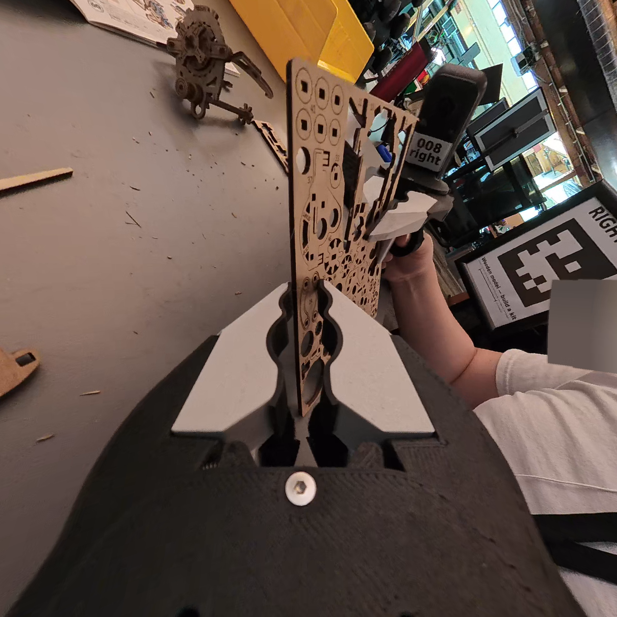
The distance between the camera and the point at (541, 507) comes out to 20.6 cm.
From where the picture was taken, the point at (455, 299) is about 122.9 cm away.
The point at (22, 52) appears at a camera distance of 13.8 cm.
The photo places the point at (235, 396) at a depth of 7.3 cm.
